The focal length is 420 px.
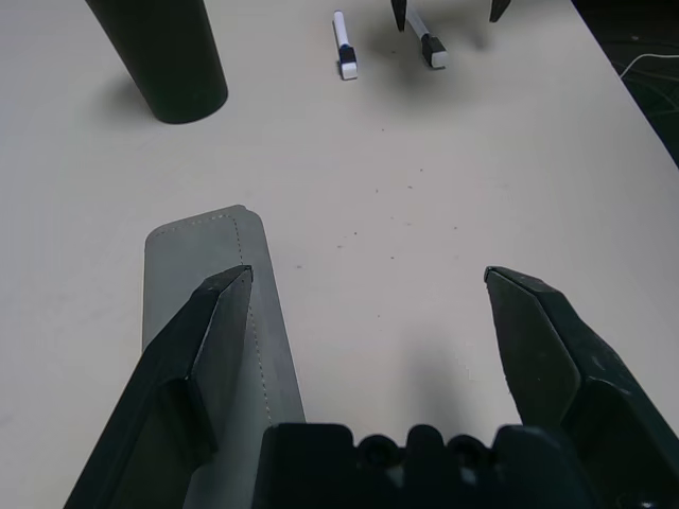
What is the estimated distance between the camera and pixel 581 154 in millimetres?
238

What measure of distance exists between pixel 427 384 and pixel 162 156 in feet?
0.766

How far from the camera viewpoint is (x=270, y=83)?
33.4cm

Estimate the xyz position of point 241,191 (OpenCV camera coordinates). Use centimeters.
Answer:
(-6.2, -3.8, 25.5)

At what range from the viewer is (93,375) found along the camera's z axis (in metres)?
0.187

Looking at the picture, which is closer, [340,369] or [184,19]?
[340,369]

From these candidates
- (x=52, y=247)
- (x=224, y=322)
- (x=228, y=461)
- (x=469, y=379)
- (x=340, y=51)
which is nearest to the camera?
(x=224, y=322)

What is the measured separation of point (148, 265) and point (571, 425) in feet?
0.583

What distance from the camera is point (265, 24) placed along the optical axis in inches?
16.00

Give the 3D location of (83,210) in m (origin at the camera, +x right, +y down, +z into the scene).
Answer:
(-0.164, -0.027, 0.262)

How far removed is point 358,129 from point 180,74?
4.93 inches

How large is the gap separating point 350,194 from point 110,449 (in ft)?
0.636

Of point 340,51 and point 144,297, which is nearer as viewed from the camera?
point 144,297

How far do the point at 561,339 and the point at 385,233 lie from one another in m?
0.141

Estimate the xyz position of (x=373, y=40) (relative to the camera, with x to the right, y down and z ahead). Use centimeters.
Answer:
(2.7, -18.3, 35.8)

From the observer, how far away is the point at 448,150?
25.6 cm

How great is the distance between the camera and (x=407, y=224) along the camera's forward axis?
8.73 inches

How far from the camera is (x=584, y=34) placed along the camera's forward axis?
0.321 meters

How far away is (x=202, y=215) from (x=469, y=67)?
230 millimetres

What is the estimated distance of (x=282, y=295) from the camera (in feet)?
0.664

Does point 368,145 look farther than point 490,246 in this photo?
Yes

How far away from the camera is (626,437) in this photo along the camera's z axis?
0.069m

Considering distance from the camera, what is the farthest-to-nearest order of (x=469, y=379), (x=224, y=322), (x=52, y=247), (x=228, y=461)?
(x=52, y=247) > (x=469, y=379) > (x=228, y=461) > (x=224, y=322)
